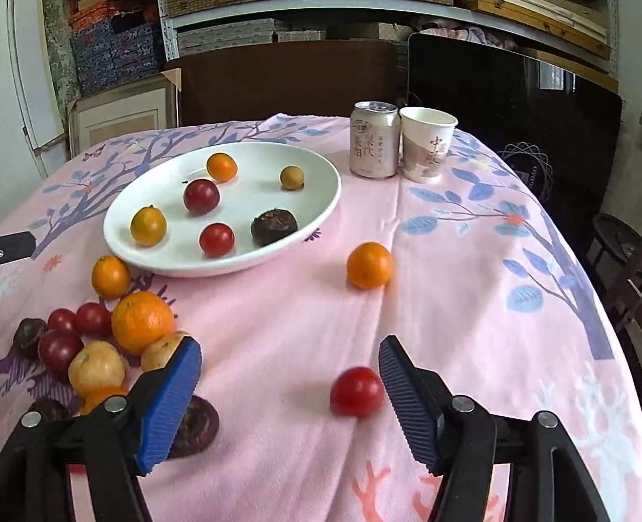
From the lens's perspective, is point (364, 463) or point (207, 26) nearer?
point (364, 463)

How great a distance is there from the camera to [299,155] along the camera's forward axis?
381mm

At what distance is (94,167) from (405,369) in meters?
0.65

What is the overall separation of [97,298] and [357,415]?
24.3 cm

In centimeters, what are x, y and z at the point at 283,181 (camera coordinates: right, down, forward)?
(-4.2, -9.0, 35.2)

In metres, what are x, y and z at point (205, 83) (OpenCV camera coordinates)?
(-0.431, -0.692, 1.028)

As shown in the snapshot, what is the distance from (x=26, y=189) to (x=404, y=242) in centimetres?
157.2

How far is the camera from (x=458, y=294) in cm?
23.4

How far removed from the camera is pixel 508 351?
0.19 m

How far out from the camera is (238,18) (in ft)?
3.03

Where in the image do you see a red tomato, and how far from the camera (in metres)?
(357, 391), 0.162 metres

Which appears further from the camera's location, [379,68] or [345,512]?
[379,68]

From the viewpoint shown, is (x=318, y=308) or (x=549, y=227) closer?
(x=318, y=308)

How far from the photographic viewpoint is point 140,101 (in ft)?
3.35

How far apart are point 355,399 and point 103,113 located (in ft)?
4.93

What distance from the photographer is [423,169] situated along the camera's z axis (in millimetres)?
367

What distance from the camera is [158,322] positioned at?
0.19m

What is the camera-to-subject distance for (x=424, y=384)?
0.280 feet
